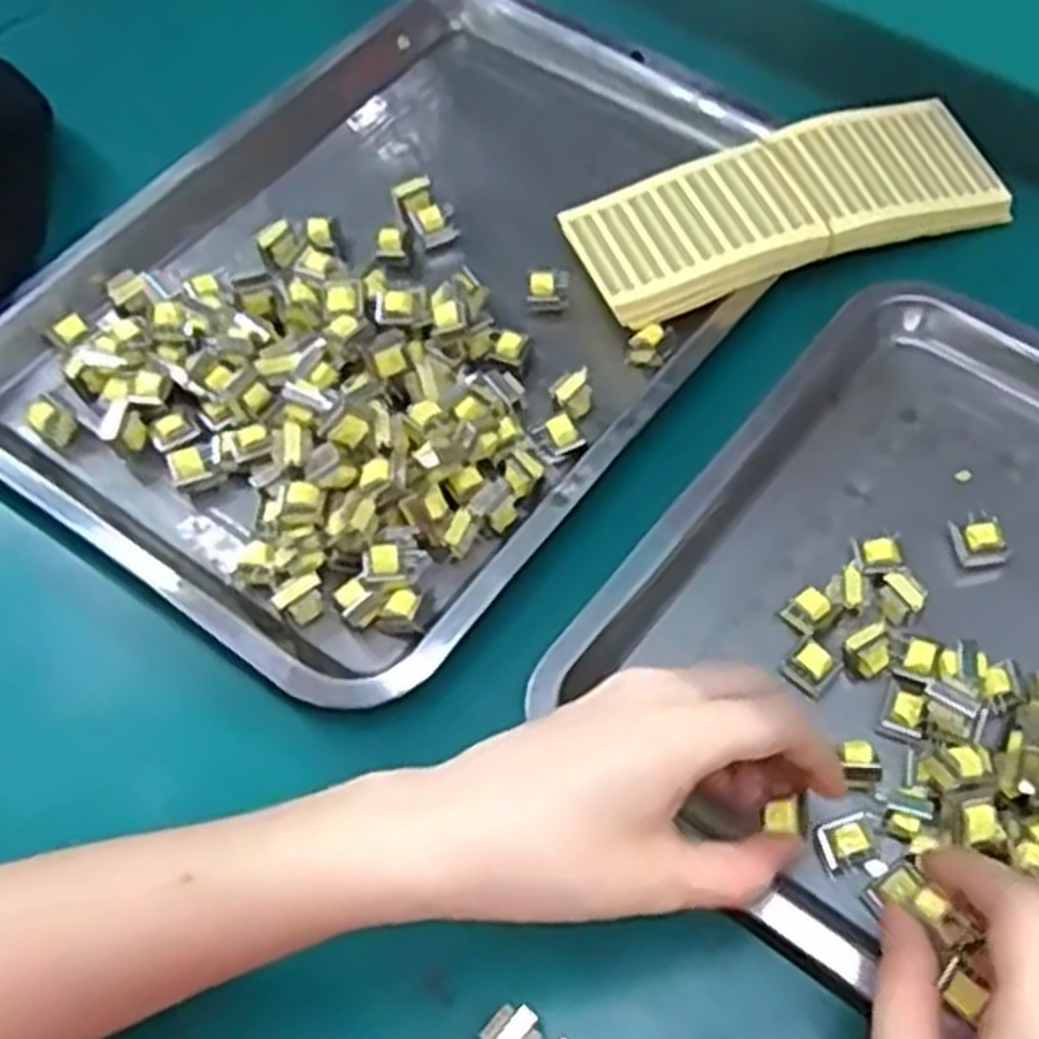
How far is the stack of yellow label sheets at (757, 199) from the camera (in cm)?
51.5
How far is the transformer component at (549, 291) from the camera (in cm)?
51.3
